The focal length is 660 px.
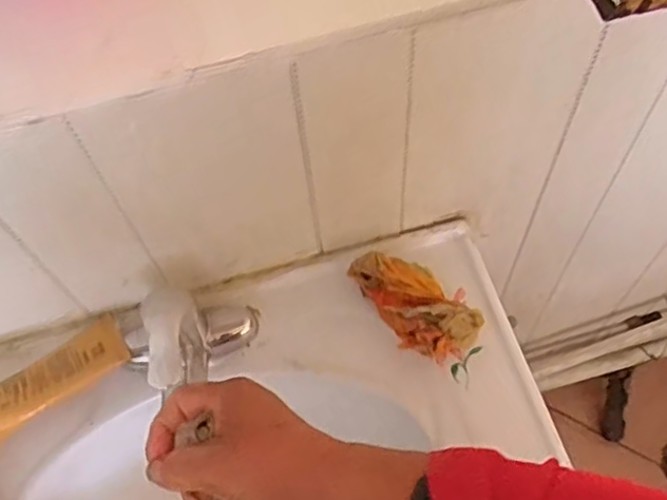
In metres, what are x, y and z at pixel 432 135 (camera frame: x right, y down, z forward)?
(0.084, -0.097, 0.566)

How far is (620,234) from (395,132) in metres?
0.48

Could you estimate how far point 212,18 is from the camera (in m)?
0.32

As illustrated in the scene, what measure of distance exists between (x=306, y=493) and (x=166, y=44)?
23.8cm

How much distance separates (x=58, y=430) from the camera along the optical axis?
2.031 ft

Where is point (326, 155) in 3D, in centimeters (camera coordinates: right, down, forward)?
(-0.5, -7.7, 54.7)

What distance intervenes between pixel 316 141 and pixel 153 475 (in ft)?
0.90

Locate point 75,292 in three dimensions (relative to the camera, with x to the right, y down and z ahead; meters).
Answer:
(-0.243, 0.041, 0.629)

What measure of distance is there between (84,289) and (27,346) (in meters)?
0.11

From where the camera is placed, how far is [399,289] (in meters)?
0.62

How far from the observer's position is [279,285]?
67.6cm

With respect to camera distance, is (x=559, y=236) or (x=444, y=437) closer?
(x=444, y=437)

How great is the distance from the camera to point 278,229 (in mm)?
634

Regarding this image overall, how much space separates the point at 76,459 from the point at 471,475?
1.451ft

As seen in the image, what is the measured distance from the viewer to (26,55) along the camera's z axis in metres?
0.30

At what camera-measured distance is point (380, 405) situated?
61.5cm

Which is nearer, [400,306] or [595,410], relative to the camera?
[400,306]

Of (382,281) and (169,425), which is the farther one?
(382,281)

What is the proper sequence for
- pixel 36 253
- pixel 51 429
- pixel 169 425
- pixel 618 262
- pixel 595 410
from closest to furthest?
pixel 169 425, pixel 36 253, pixel 51 429, pixel 618 262, pixel 595 410

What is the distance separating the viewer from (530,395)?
0.61m

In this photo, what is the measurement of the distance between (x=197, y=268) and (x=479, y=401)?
300 mm

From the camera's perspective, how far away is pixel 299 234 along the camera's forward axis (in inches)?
25.22

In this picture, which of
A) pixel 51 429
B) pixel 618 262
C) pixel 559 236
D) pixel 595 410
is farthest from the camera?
pixel 595 410
